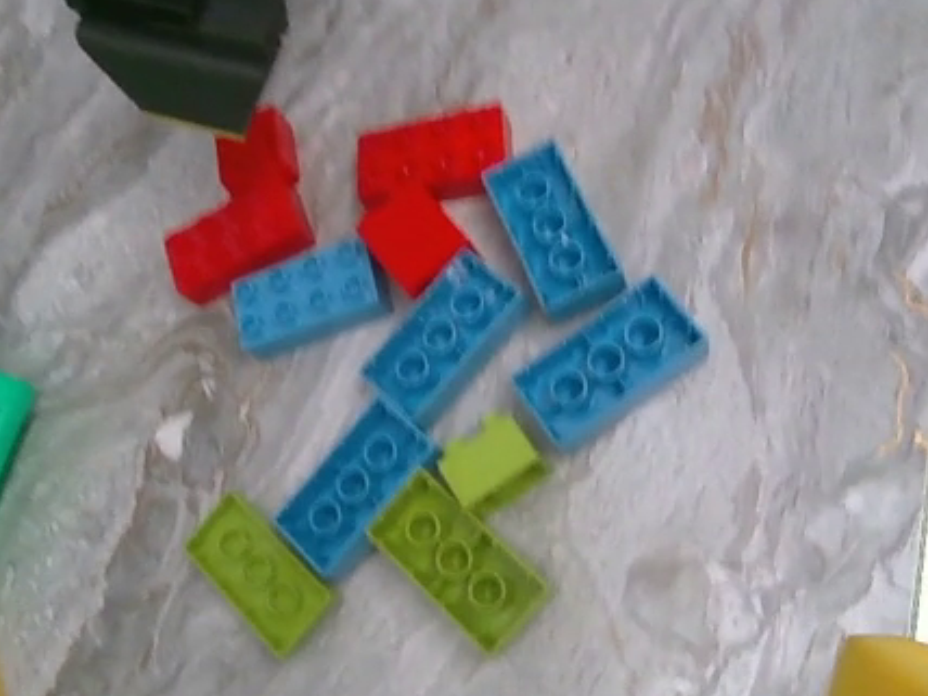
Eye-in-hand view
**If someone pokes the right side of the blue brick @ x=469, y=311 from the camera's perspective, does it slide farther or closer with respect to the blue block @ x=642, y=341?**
farther

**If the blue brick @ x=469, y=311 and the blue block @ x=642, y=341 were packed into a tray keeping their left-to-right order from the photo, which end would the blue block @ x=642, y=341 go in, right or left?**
right

